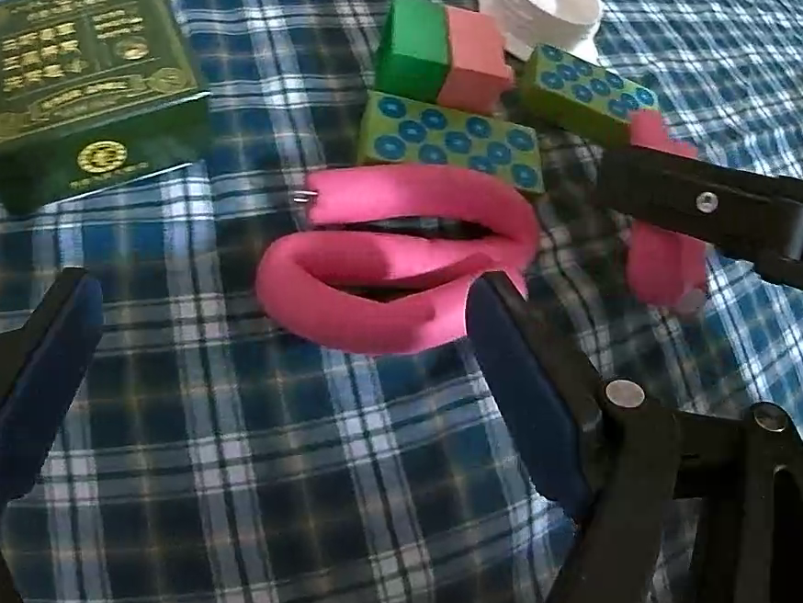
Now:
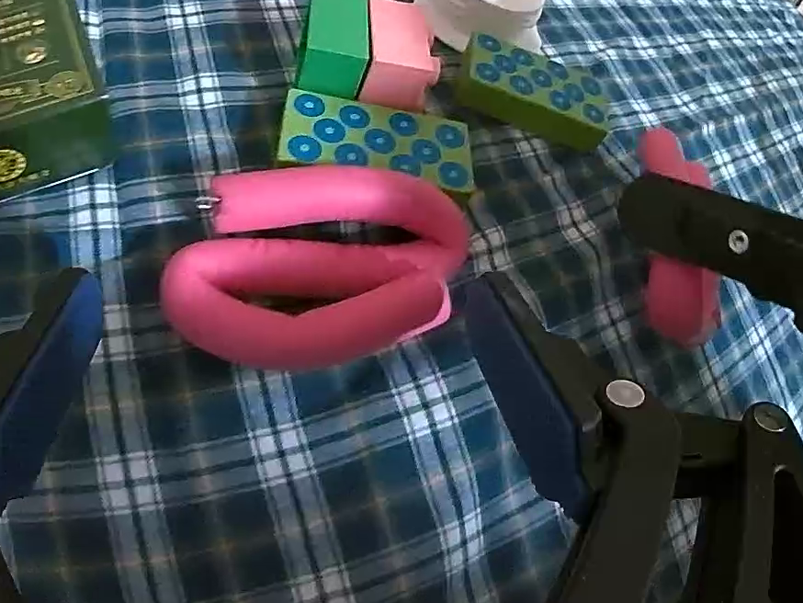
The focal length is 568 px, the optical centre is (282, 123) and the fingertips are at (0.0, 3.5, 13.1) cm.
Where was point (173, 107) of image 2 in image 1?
[260, 105]
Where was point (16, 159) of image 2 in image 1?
[116, 151]
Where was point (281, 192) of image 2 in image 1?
[370, 188]
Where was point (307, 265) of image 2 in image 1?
[393, 256]
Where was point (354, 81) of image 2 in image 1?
[433, 85]
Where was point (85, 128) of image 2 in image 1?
[175, 123]
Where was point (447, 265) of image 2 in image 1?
[520, 259]
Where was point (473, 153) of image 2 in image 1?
[541, 156]
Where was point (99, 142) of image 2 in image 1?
[186, 137]
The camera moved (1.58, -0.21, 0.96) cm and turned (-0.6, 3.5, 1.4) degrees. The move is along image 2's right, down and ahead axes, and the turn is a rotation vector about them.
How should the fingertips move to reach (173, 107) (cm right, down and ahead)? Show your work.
Same point in image 1: (260, 105)
Lens distortion: small
Corrected for the turn = (260, 105) rotated by (0.6, -3.5, -1.4) degrees = (225, 100)
Parallax in x = 225 - 173 = 52 px
Pixels from centre = 225 - 282 = -57 px
Depth = (focal length · move right - pixels from centre · move ahead) / parallax = (568 · 1.58 - (-57) · 0.96) / 52 = (897.44 - (-54.72)) / 52 = 952.16 / 52 = 18.3 cm
Right of the camera = (x - centre x) · depth / focal length = (173 - 282) · 18.3 / 568 = -3.5 cm
Down from the camera = (y - centre y) · depth / focal length = (107 - 123) · 18.3 / 568 = -0.5 cm
Offset = (right, down, depth) - fingertips = (-3.5, -0.5, 18.3) - (0.0, 3.5, 13.1) = (-3.5, -4.0, 5.2) cm
Between the fingers? no
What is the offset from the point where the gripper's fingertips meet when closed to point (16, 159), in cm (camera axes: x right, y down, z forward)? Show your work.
Same point in image 1: (116, 151)
Lens distortion: too large to triangulate
Depth ≈ 13.8 cm
Right of the camera ≈ -7.0 cm
Down from the camera ≈ 0.9 cm
Offset = (right, down, depth) - fingertips = (-7.0, 0.9, 13.8) - (0.0, 3.5, 13.1) = (-7.0, -2.6, 0.7) cm
Between the fingers? no
